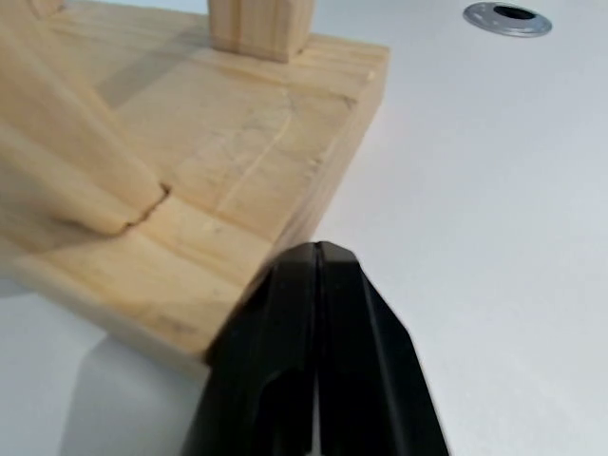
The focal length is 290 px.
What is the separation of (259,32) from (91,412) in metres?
0.158

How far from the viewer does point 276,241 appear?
82 millimetres

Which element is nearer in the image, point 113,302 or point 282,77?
point 113,302

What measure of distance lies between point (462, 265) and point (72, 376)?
131 millimetres

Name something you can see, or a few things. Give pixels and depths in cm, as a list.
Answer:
- metal grommet [506,16]: 22.5 cm

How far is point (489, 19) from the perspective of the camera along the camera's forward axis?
0.731ft

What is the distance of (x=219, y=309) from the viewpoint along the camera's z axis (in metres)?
0.071

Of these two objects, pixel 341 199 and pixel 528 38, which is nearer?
pixel 341 199

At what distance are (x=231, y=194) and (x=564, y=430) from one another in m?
0.119

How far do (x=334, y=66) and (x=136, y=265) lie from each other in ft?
0.396

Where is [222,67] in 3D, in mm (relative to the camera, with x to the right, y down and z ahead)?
(-40, -81, 135)

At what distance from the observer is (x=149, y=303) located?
72mm

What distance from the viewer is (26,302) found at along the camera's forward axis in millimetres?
90

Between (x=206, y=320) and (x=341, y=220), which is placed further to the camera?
(x=341, y=220)

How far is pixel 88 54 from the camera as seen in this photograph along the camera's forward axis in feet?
0.469

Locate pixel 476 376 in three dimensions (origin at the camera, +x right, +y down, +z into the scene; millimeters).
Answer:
(51, 41, 88)

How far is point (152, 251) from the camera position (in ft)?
0.261

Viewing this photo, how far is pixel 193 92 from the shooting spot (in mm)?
123
